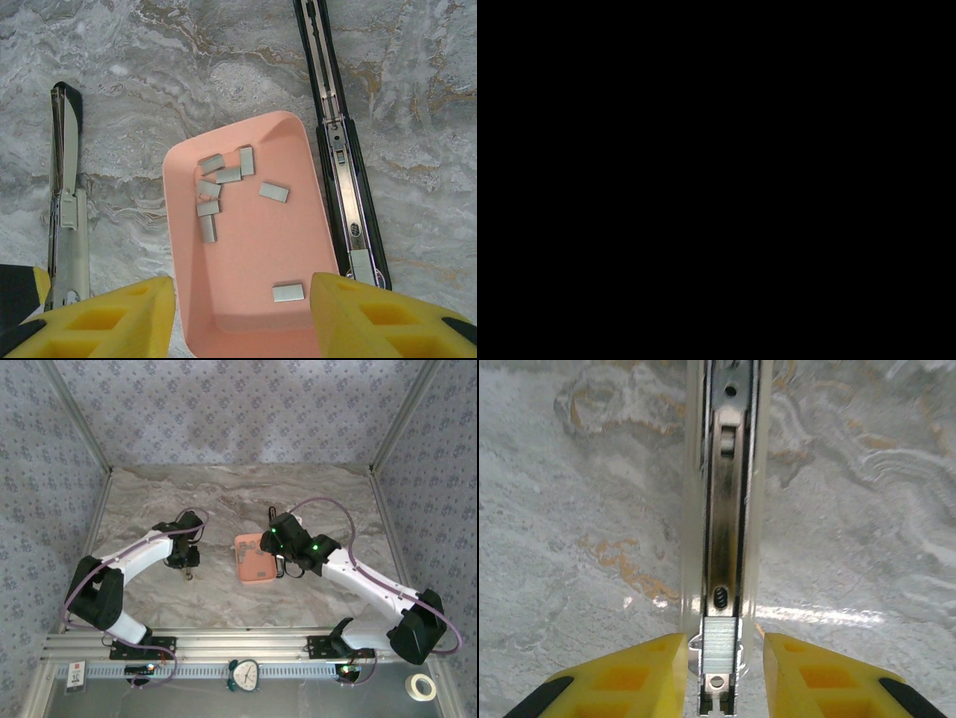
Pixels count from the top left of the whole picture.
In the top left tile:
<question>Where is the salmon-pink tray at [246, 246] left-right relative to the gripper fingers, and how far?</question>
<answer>About 6 mm to the right, I think.</answer>
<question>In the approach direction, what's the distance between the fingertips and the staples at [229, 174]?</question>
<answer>About 184 mm, forward only.</answer>
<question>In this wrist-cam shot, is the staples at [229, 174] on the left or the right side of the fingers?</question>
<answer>Pretty sure it's left.</answer>
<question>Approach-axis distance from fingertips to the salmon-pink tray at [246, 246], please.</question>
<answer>Approx. 146 mm.</answer>
